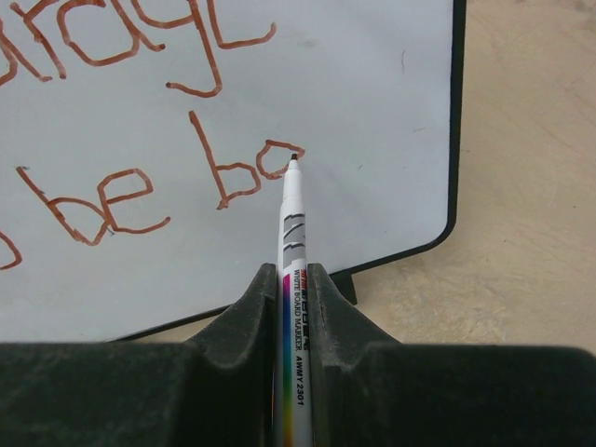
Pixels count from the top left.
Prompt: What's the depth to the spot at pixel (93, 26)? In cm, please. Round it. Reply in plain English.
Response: The camera is 15 cm from the spot at pixel (93, 26).

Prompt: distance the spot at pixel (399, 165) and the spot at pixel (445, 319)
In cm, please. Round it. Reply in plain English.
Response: They're about 14 cm apart.

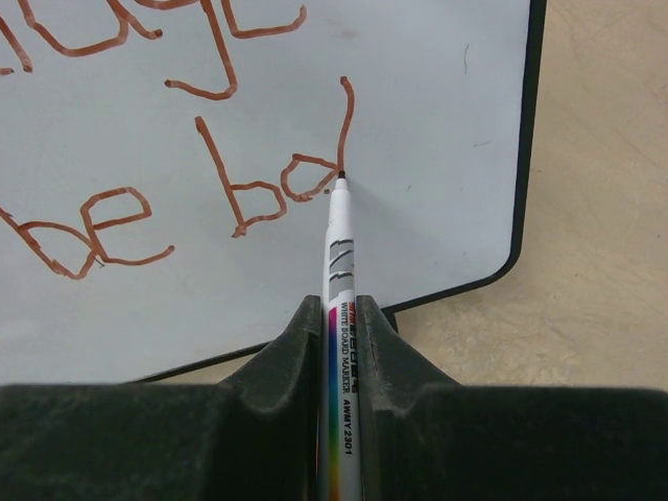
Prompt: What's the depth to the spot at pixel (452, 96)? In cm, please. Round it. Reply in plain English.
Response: The camera is 16 cm from the spot at pixel (452, 96).

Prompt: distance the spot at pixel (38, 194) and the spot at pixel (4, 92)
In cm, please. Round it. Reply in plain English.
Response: They're about 4 cm apart.

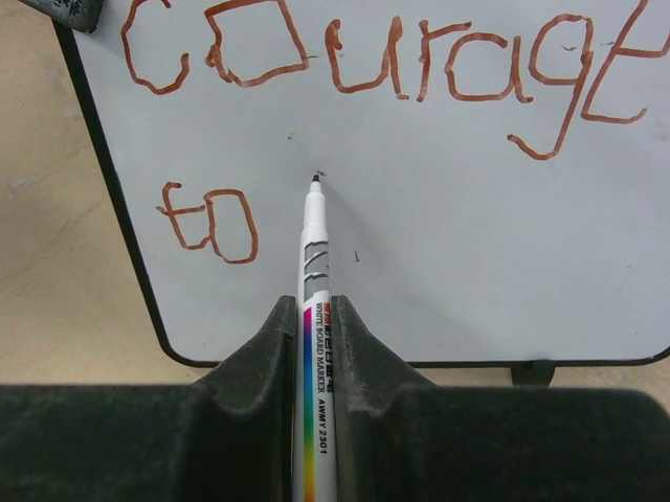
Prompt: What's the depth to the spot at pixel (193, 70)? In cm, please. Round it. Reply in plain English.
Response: The camera is 16 cm from the spot at pixel (193, 70).

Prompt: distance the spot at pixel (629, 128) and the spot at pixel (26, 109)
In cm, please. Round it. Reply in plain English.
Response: They're about 37 cm apart.

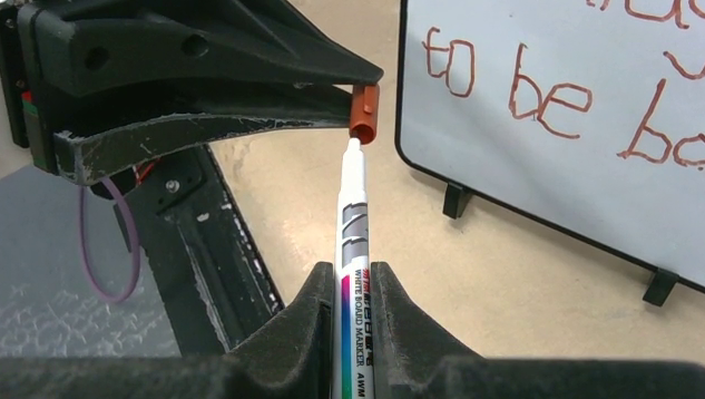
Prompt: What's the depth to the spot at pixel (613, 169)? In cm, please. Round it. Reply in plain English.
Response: The camera is 30 cm from the spot at pixel (613, 169).

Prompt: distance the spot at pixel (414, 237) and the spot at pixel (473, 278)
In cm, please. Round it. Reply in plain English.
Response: They're about 6 cm apart.

